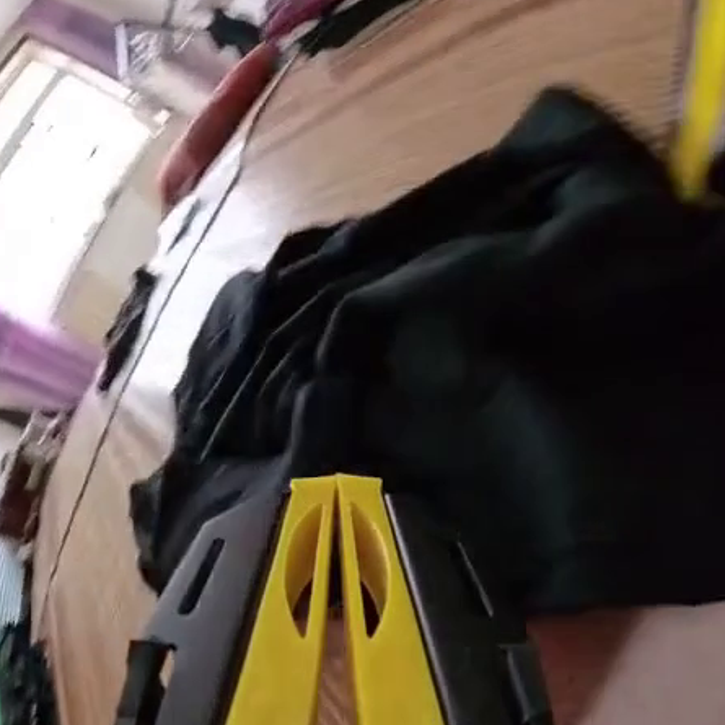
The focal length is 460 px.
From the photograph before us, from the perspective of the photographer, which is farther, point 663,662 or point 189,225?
point 189,225

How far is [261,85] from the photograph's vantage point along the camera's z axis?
1.592 metres

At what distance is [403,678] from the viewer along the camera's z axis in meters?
0.063

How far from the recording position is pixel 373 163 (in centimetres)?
54.4

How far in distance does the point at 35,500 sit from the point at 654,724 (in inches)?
105.52

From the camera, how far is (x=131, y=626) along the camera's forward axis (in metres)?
0.463

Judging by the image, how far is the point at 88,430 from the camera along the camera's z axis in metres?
1.278

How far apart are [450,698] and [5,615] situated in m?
2.027

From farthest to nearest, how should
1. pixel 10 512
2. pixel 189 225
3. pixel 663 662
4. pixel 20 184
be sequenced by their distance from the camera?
pixel 20 184, pixel 10 512, pixel 189 225, pixel 663 662

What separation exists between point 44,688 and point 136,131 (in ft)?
16.905

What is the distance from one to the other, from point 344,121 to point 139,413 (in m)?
0.639

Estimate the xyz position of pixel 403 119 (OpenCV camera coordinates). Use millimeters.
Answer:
(53, -302, 544)

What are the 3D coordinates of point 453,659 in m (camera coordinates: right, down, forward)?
(0.017, 0.049, 0.066)

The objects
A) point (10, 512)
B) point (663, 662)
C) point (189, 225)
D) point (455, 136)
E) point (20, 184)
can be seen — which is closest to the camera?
point (663, 662)

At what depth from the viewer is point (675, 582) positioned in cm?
13.2

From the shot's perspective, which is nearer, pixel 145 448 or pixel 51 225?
pixel 145 448

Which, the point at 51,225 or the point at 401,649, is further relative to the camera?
the point at 51,225

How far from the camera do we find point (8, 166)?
3697mm

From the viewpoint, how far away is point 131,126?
427.8 cm

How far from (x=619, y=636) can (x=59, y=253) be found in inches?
204.87

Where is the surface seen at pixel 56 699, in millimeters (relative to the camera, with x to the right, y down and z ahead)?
(-578, 596, 572)

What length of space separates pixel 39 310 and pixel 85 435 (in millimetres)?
3694

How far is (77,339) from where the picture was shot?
158.41 inches
